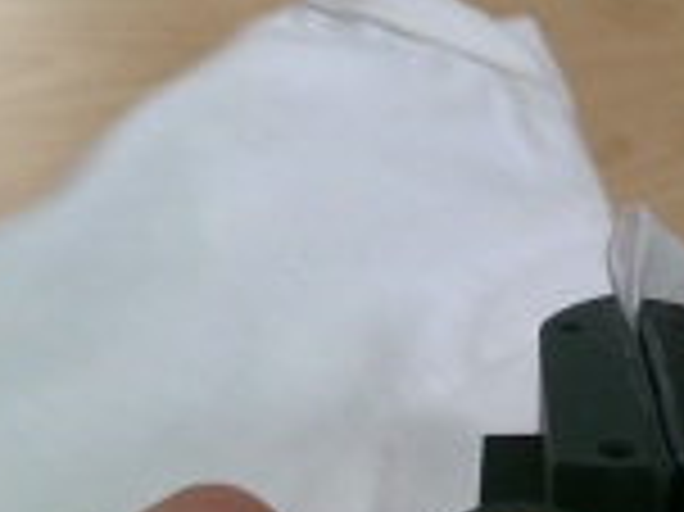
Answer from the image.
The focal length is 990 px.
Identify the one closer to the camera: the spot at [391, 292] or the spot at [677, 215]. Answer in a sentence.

That's the spot at [391, 292].

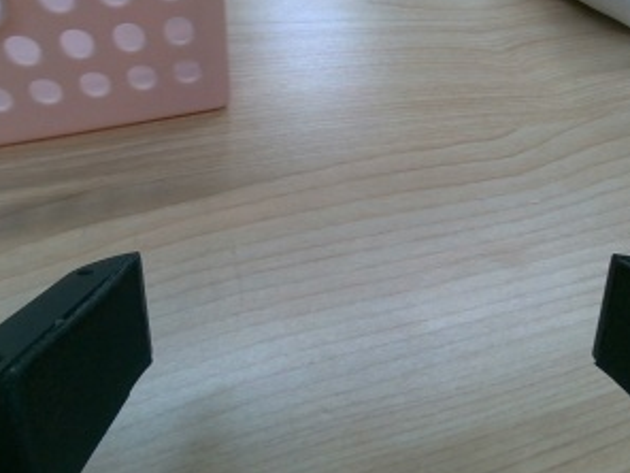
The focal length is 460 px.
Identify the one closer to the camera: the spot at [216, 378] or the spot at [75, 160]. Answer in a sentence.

That's the spot at [216, 378].

